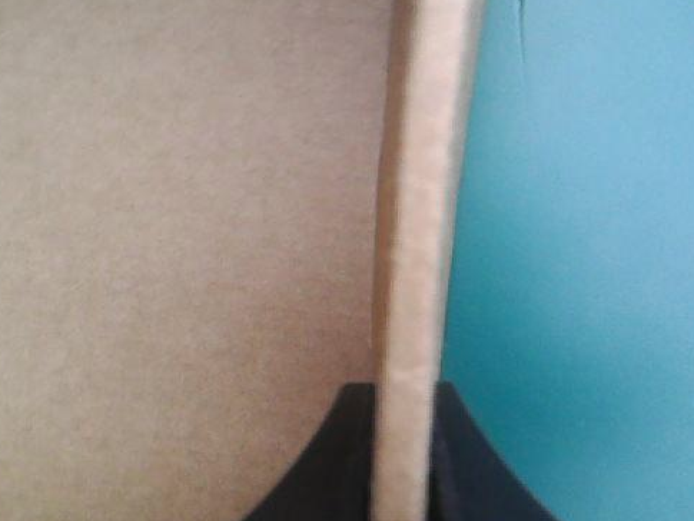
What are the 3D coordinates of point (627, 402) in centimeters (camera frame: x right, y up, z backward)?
(6.7, -3.4, -16.7)

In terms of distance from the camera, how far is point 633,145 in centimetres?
16.6

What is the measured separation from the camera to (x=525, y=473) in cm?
17.2

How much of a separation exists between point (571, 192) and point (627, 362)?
43 millimetres

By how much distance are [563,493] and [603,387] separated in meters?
0.027

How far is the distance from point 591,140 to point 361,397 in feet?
0.311

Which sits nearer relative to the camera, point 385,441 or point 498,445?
point 385,441

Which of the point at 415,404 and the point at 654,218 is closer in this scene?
the point at 415,404

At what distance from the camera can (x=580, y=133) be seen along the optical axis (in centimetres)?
16.8

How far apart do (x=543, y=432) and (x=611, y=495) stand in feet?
0.070

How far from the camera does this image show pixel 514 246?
0.563 feet

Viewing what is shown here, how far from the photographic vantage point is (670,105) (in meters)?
0.164

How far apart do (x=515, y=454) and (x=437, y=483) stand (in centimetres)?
9.2

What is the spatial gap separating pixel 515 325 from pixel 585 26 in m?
0.075

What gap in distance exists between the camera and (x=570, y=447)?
0.170 m

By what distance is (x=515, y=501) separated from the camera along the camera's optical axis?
8.2 cm

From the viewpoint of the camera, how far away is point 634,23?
0.544 feet

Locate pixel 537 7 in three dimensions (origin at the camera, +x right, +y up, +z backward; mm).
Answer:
(47, 62, -170)

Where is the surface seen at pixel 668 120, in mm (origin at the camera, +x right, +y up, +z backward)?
(77, 33, -165)

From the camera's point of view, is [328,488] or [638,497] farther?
[638,497]

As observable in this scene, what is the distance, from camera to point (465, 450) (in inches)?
3.71
